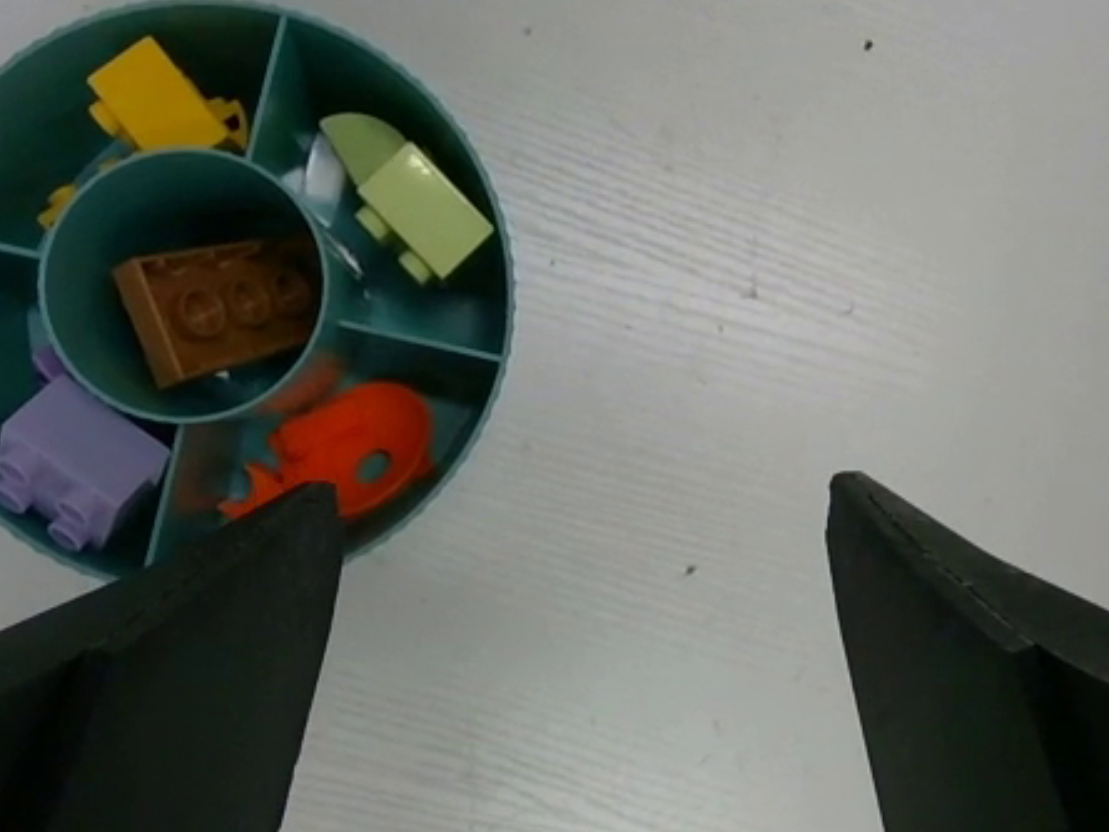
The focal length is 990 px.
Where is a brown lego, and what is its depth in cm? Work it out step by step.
Pixel: (223, 307)
Edge pixels: (209, 248), (244, 362)
Span in the image = √((244 - 209)² + (362 - 248)²) = 119 px
Physical span ≈ 3.2 cm
Distance from the camera = focal length · physical span / span in the image = 990 · 3.2 / 119 = 26.6 cm
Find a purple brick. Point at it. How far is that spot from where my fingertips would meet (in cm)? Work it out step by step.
Where the fingertips would meet: at (583, 498), depth ≈ 14.9 cm
Purple brick: at (73, 462), depth ≈ 22.4 cm
Forward = object depth - fingertip depth = 22.4 - 14.9 = 7.5 cm
Right of the fingertips ≈ -12.0 cm
Down from the fingertips ≈ 0.2 cm
Straight-line distance = √(forward² + right² + down²) = √(7.5² + (-12.0)² + 0.2²) = 14.2 cm
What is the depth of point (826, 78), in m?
0.366
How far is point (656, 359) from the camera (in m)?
0.354
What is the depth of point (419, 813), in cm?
33.8
